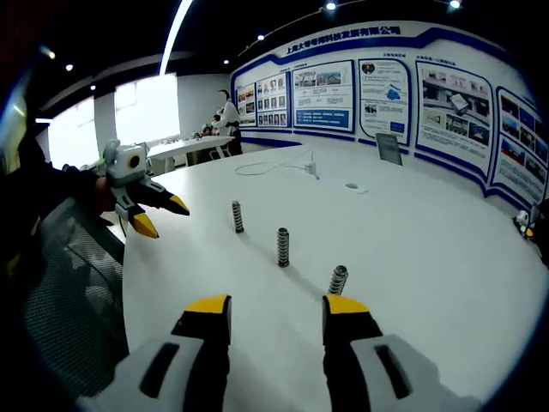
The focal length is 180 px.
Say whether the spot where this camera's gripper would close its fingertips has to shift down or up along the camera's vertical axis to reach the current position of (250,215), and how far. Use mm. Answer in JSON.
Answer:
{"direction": "up", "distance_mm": 53}

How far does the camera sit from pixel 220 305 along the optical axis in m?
0.088

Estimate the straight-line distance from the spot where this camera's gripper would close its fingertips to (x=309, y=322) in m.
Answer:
0.077

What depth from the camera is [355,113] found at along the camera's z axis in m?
1.897

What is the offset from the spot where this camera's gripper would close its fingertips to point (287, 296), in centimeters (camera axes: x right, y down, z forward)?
(0.8, 4.0, 7.3)

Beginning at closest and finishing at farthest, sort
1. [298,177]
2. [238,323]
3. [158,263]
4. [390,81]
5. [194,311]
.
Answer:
[194,311]
[238,323]
[158,263]
[298,177]
[390,81]

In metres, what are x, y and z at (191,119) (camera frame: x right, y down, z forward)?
(-2.031, -2.146, 3.543)

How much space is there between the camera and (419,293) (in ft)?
0.554

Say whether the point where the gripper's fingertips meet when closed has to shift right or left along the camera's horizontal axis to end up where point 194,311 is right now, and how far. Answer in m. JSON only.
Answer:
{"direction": "left", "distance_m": 0.049}

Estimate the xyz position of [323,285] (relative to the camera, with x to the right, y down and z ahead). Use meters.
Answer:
(0.058, 0.095, 0.210)

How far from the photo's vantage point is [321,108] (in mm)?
2252

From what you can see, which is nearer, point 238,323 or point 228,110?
point 238,323

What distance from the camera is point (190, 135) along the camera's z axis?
365.5cm

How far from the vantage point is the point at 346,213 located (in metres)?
0.369

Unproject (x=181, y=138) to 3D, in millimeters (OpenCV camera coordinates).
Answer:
(-2244, -1678, 3556)

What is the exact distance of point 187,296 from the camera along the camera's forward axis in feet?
0.630

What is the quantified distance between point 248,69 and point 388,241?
4.314 m

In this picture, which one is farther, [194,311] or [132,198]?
[132,198]

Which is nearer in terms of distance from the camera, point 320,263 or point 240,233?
point 320,263

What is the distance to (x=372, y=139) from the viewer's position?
1880mm

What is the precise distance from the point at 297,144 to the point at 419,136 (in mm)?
1979

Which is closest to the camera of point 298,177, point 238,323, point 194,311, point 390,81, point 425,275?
point 194,311

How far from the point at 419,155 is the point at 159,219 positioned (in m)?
2.232

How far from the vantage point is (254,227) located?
0.331 m

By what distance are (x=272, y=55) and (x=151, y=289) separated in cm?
373.7

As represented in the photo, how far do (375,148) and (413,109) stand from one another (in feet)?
2.399

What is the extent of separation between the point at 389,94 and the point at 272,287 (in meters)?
2.241
